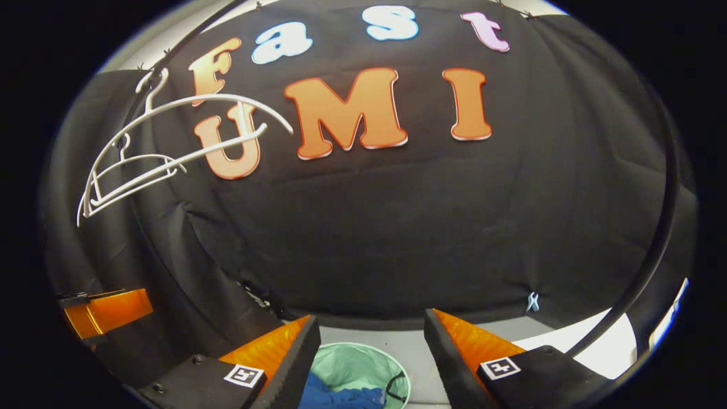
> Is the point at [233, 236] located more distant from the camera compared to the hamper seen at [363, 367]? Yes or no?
yes
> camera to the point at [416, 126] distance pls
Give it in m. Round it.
0.67m
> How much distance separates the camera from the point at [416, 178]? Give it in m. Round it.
0.73m
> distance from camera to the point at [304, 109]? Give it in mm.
653mm
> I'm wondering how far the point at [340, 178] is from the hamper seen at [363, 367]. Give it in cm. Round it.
78cm
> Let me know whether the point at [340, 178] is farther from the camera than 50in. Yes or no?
no
